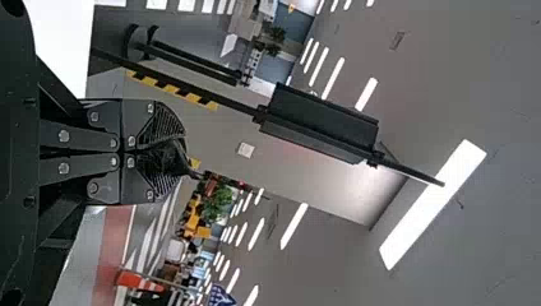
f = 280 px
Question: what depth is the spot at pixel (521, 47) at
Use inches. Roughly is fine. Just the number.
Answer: 76

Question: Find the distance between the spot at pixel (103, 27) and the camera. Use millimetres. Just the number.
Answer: 1693

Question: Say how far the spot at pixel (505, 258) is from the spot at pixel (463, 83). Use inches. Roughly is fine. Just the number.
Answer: 57

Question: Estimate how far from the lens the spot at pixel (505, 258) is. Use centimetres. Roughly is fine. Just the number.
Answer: 155

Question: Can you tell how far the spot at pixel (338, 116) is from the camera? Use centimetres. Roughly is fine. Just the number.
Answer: 170

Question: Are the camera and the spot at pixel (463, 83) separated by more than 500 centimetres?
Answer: no

